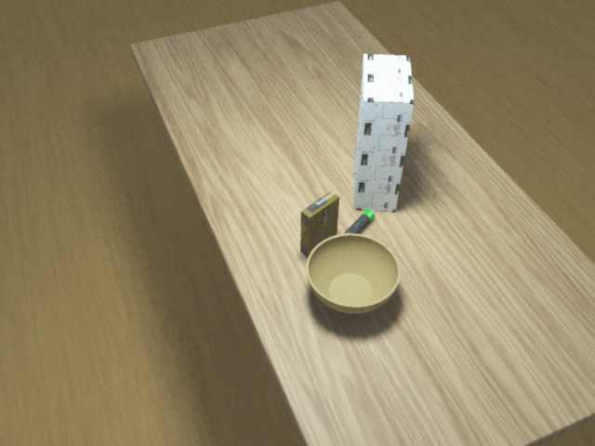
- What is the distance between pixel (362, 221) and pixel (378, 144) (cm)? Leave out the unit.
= 15
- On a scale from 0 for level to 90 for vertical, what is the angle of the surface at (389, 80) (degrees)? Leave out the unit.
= 0
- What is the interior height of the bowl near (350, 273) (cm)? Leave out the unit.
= 6
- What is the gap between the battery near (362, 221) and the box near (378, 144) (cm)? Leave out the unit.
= 1
